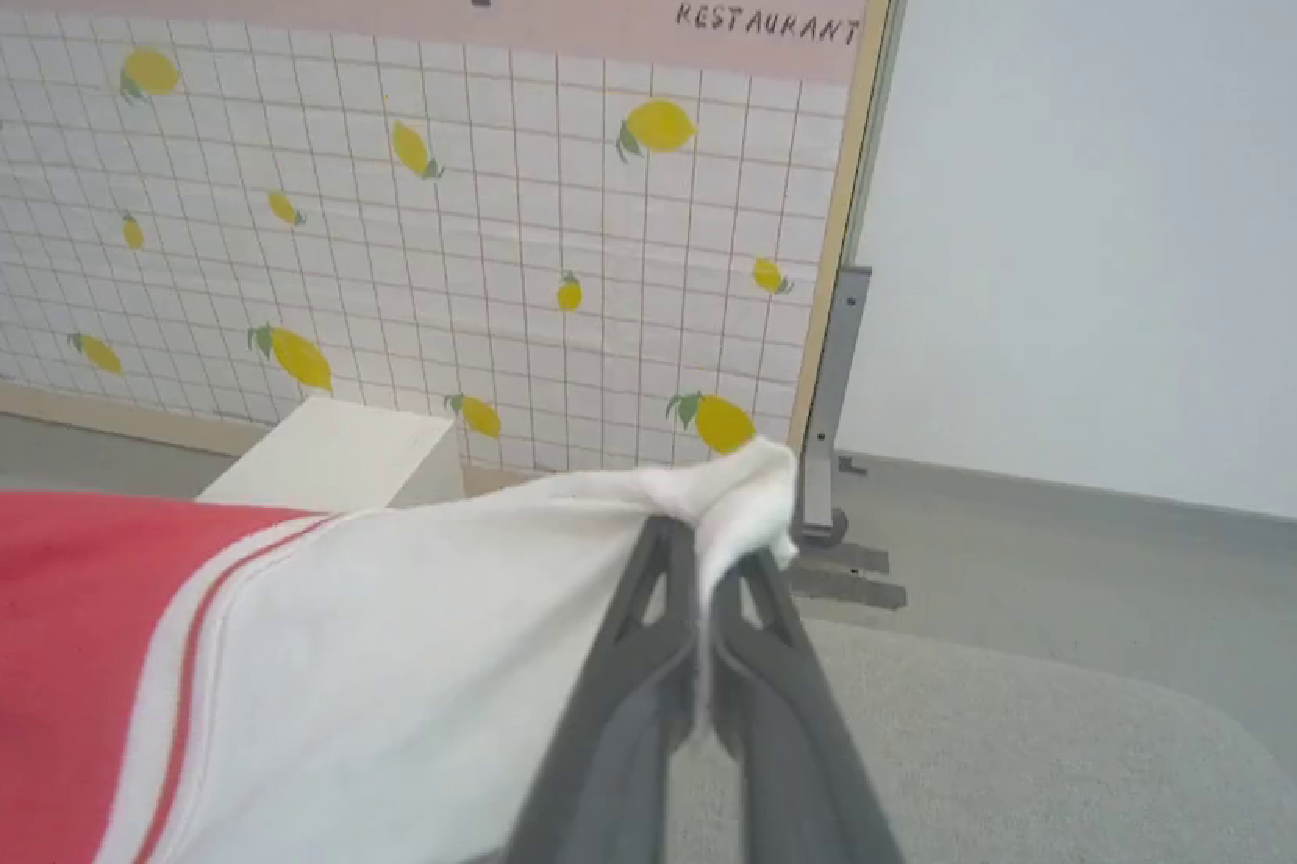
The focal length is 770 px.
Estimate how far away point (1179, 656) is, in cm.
88.1
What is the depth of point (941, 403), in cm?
101.6
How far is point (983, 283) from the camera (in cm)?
91.4
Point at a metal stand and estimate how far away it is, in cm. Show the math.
Location: (824, 522)
Endpoints: (819, 545), (845, 266)
Size in pixels = √((845 − 819)² + (545 − 266)²) = 280 px
Physical size ≈ 34.3 cm
Depth = focal length × physical size ÷ size in pixels = 770 × 34.3 ÷ 280 = 94.3 cm
